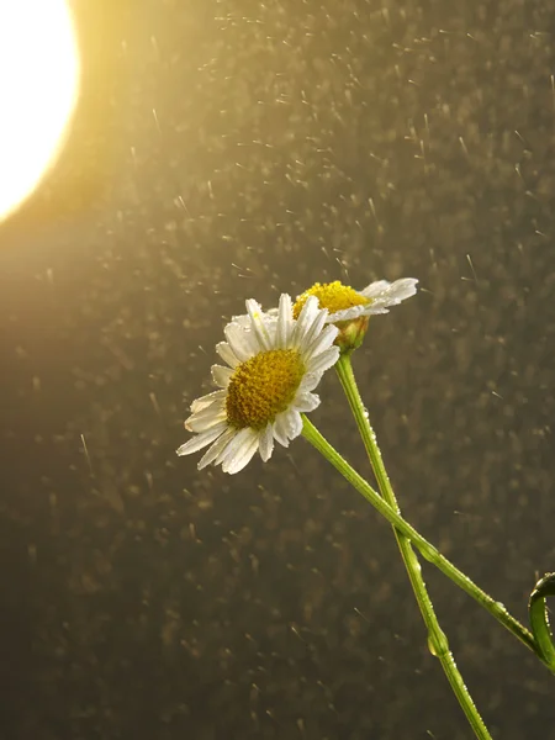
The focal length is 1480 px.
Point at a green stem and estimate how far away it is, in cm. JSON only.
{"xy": [418, 539], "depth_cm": 14.2}
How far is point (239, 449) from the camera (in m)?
0.151
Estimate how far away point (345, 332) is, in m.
0.160
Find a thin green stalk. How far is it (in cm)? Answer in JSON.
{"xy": [410, 553], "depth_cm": 15.5}
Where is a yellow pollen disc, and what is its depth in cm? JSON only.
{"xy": [263, 387], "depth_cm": 15.5}
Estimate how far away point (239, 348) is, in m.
0.158
